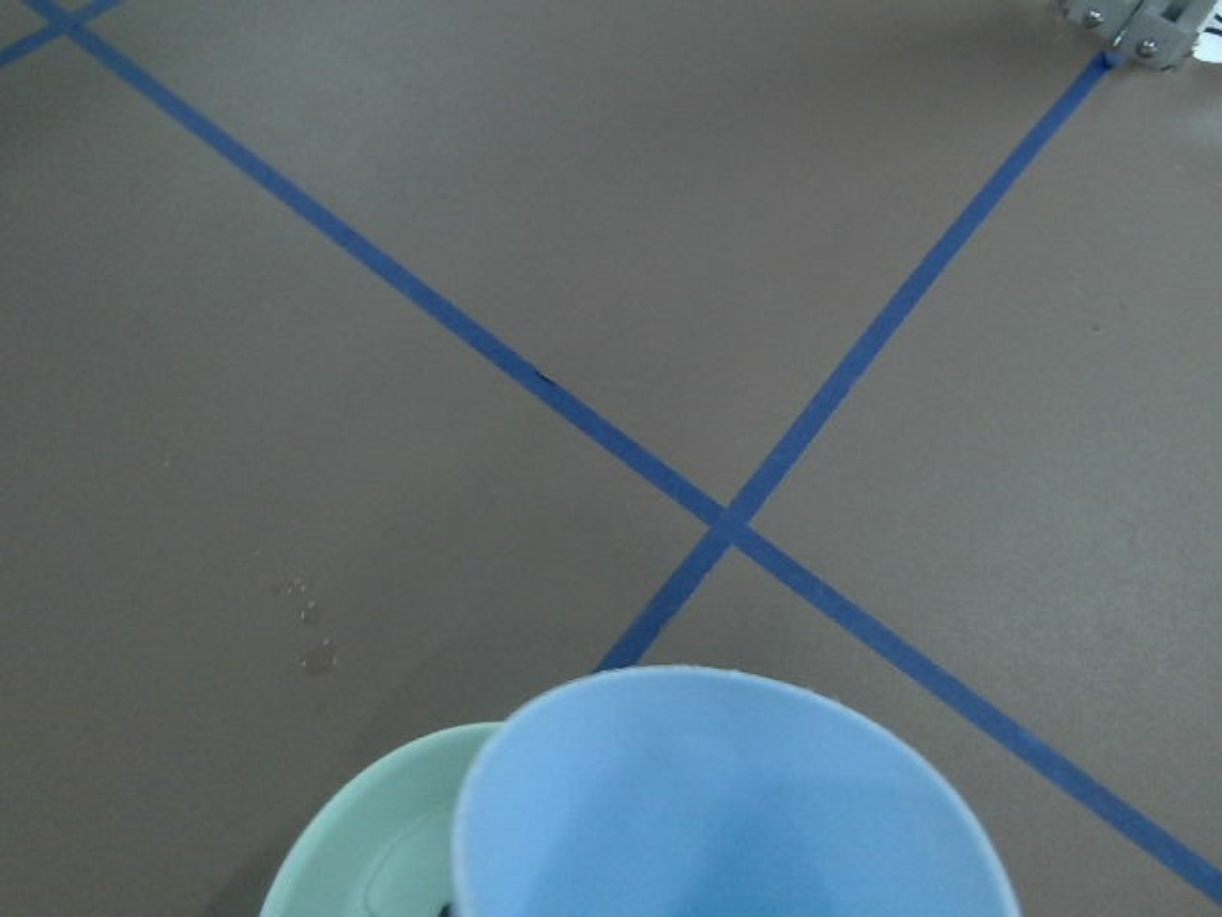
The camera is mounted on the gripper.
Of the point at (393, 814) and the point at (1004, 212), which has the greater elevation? the point at (393, 814)
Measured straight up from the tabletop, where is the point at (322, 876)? approx. 3.2 centimeters
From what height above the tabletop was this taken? approx. 29.9 centimeters
